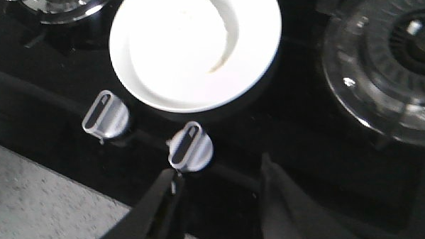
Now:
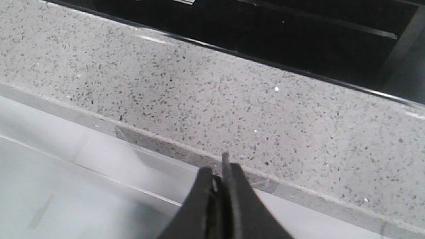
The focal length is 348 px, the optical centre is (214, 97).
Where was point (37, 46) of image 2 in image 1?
out of view
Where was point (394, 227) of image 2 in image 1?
out of view
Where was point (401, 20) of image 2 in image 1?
out of view
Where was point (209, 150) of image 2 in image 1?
out of view
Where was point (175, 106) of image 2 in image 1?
out of view
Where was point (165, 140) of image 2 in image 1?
out of view
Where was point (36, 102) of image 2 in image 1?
out of view
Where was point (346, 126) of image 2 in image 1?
out of view
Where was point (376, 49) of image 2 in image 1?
out of view
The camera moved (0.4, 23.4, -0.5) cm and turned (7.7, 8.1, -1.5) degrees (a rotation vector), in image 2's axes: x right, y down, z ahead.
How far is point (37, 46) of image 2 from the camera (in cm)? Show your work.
Same point in image 1: out of view, so can't triangulate
Depth ≈ 30.0 cm
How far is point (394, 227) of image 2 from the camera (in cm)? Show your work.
Same point in image 1: out of view, so can't triangulate
Depth ≈ 22.3 cm
